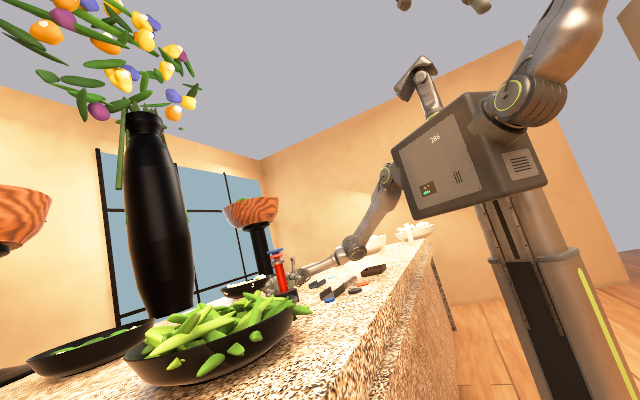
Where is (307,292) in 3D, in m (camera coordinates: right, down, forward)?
(-0.056, 0.418, 1.168)

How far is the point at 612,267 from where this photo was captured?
261.6cm

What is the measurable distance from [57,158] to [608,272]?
5165mm

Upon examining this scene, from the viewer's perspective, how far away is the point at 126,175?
1841 millimetres

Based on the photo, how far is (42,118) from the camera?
2.052 metres

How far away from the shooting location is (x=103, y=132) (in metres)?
2.424

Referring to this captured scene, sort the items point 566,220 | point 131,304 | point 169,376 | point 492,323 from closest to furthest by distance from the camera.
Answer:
point 169,376 < point 131,304 < point 492,323 < point 566,220

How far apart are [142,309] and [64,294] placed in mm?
559

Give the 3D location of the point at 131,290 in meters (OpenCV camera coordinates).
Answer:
(-1.617, 0.777, 2.218)

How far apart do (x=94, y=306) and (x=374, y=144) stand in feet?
11.323

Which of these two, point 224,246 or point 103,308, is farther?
point 224,246

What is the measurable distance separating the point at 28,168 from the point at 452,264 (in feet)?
13.591

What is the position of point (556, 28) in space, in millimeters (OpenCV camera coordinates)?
(466, -338, 509)

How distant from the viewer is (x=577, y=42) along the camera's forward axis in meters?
0.496

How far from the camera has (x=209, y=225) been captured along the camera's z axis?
316.3 cm

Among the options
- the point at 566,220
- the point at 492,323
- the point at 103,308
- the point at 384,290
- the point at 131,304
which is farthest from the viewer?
the point at 566,220

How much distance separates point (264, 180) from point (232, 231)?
1.307 meters

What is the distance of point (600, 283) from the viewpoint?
2648mm

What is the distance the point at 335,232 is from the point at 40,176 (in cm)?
312.0

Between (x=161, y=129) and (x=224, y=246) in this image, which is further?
(x=224, y=246)

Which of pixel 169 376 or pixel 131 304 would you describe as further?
pixel 131 304

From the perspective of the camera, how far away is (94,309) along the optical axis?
1.974 m

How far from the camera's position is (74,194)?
6.836 ft
